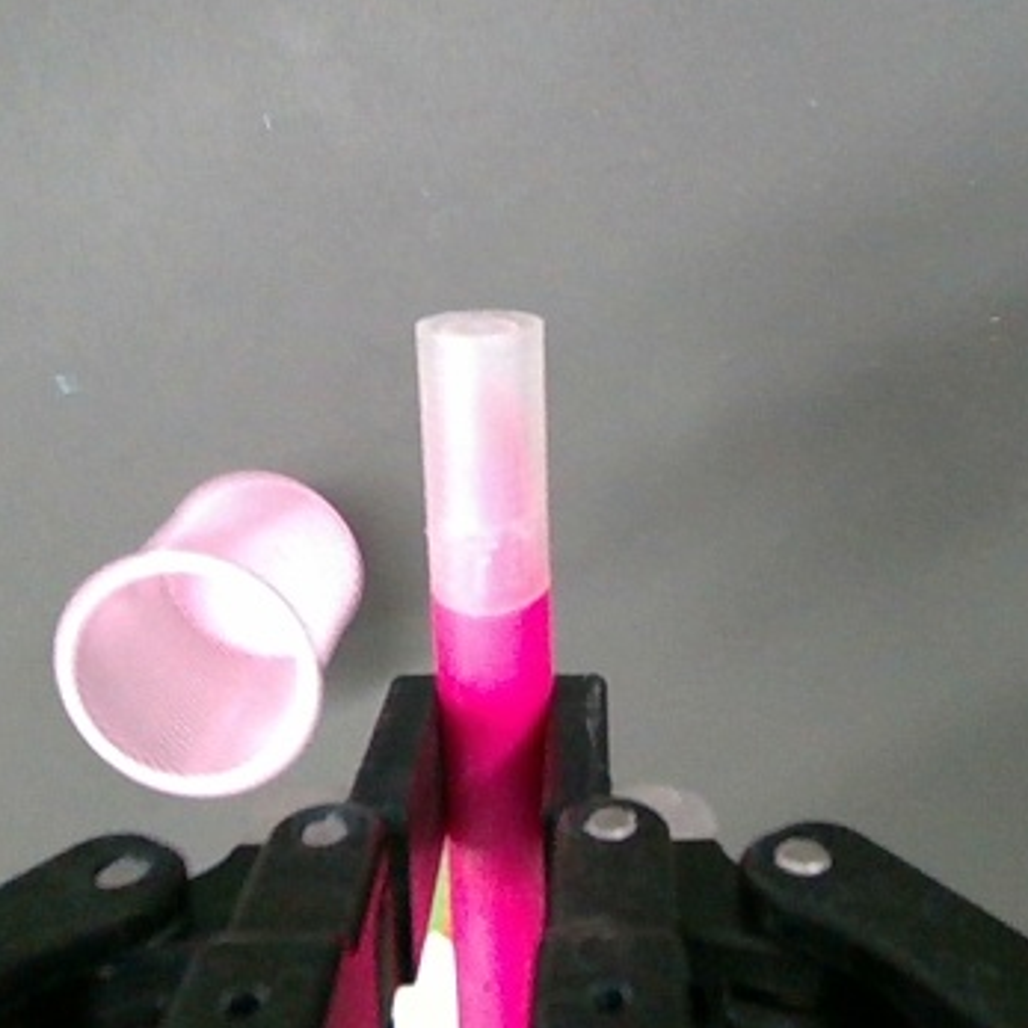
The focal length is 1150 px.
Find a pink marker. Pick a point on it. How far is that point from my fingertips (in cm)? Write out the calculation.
Where the fingertips would meet: pixel (500, 793), depth ≈ 16.4 cm
Pink marker: pixel (481, 359), depth ≈ 13.1 cm
Ahead = object depth - fingertip depth = 13.1 - 16.4 = -3.3 cm
Right of the fingertips ≈ 0.0 cm
Down from the fingertips ≈ -6.2 cm
Straight-line distance = sqrt(ahead^2 + right^2 + down^2) = sqrt((-3.3)^2 + 0.0^2 + (-6.2)^2) = 7.0 cm
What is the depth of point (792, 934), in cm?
10.4
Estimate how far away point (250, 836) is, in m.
0.514
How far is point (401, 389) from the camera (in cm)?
46.6
